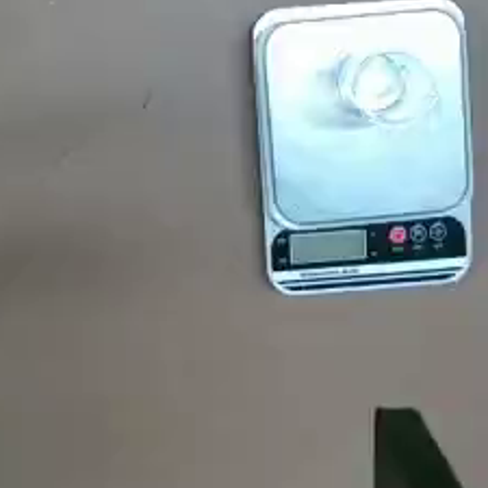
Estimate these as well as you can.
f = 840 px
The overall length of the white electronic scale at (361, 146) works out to 206 mm.
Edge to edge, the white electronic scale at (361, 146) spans 147 mm.
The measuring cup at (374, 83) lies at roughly 567 mm from the camera.
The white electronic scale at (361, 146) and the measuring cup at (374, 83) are 44 mm apart.
